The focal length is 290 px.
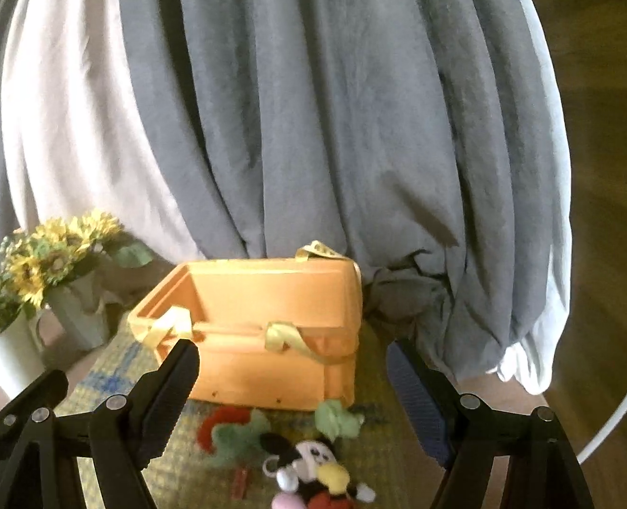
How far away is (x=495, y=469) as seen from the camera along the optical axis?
0.760 feet

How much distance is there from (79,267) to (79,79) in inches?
15.00

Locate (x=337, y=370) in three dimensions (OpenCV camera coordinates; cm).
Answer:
(3.0, 13.7, 33.0)

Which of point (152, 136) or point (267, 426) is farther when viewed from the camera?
point (152, 136)

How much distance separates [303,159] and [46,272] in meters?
0.448

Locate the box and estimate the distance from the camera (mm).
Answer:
(269, 329), 291 mm

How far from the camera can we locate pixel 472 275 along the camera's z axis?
37.4 centimetres

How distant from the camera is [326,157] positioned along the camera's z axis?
427mm

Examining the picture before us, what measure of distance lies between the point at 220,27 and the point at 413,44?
0.962ft

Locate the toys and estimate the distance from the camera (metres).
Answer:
(316, 472), 0.212 metres

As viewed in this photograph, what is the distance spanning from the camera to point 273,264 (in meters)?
0.465

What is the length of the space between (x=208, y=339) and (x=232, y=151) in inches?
11.52

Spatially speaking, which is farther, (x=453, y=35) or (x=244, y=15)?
(x=244, y=15)

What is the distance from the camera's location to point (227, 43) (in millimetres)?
363

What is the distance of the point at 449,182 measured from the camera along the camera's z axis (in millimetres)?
343

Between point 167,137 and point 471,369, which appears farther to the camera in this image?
point 167,137

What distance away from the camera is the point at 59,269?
33.5 centimetres

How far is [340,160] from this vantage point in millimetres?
450

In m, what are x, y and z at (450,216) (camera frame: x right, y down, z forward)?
(0.185, -0.052, 0.364)
